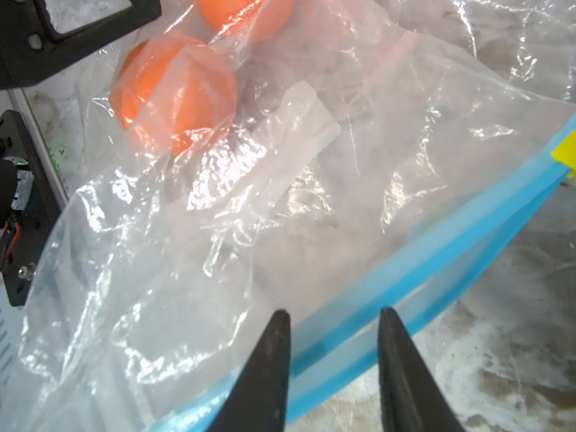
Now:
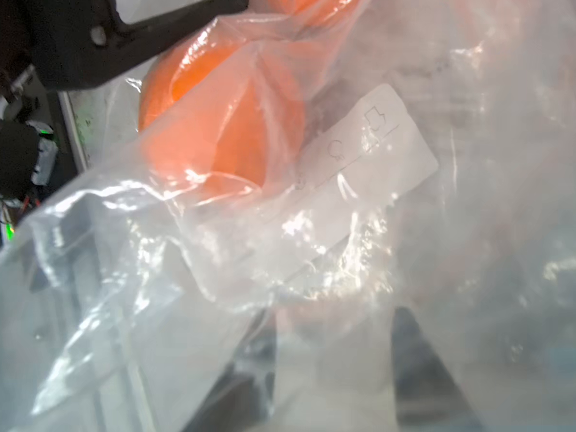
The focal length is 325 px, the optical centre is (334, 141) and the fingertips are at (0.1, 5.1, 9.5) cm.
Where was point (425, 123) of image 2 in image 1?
[331, 104]
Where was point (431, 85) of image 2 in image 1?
[333, 78]
